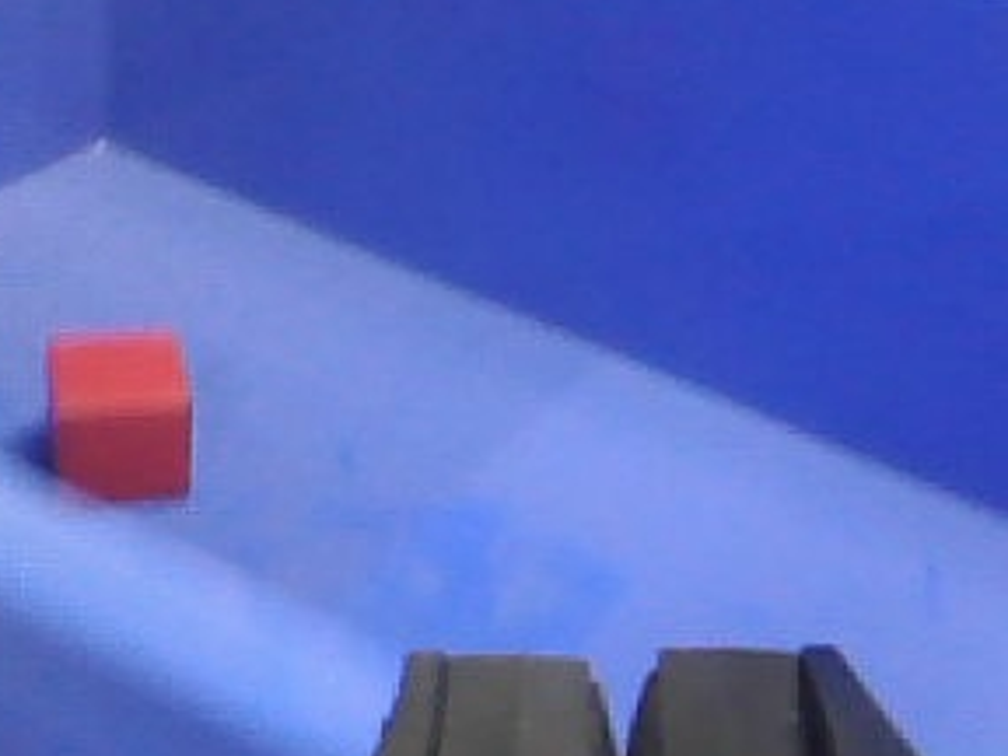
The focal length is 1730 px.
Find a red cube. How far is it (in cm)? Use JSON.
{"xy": [117, 383], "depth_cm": 47.0}
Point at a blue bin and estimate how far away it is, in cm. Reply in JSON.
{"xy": [593, 215], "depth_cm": 56.6}
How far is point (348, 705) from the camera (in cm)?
20.4
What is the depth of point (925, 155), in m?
0.503
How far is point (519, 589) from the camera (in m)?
0.476
